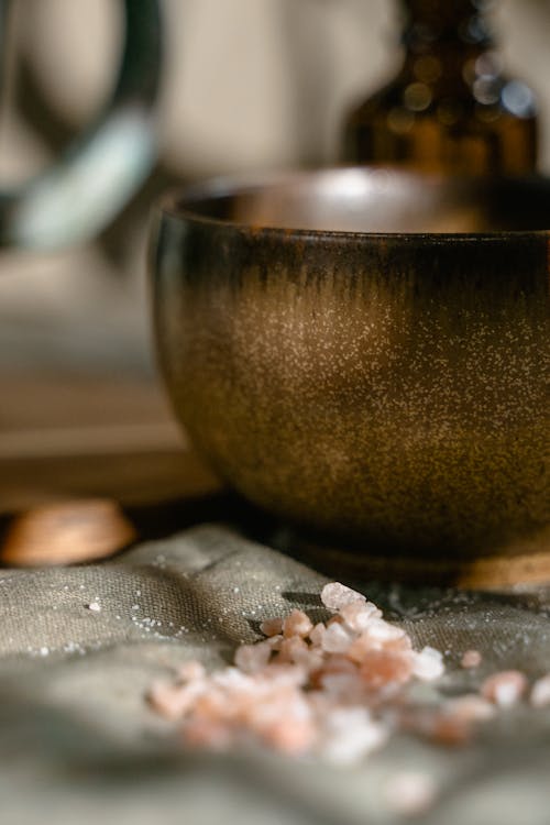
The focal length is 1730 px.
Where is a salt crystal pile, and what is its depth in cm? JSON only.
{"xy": [331, 691], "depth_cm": 33.2}
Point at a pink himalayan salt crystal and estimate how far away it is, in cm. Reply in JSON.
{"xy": [351, 735], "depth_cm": 31.2}
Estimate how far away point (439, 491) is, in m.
0.372
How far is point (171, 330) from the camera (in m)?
0.403
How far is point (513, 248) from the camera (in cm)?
35.5
